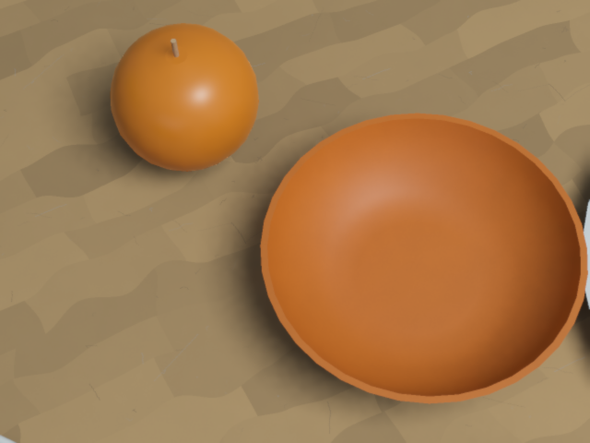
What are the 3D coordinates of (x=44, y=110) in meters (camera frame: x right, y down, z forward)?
(-0.130, -0.058, 0.531)

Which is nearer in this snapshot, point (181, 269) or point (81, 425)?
point (81, 425)

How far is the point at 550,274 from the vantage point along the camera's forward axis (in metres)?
0.458

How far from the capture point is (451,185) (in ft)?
1.612

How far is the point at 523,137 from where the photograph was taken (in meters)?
0.515

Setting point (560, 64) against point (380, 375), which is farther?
point (560, 64)

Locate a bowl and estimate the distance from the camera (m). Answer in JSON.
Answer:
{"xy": [424, 257], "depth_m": 0.479}

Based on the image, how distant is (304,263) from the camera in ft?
1.544

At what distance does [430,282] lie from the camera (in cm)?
47.3

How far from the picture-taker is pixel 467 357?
0.451 m

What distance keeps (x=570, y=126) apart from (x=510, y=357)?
13.9cm

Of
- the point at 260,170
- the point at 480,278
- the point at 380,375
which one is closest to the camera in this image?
the point at 380,375

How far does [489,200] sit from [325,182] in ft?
0.256

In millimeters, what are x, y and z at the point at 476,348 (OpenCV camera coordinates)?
(80, 56, 454)

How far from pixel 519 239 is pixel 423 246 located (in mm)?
44

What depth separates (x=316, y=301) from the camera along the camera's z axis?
0.464 m

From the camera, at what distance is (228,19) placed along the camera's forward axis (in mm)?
557

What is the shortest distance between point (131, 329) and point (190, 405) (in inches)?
1.83
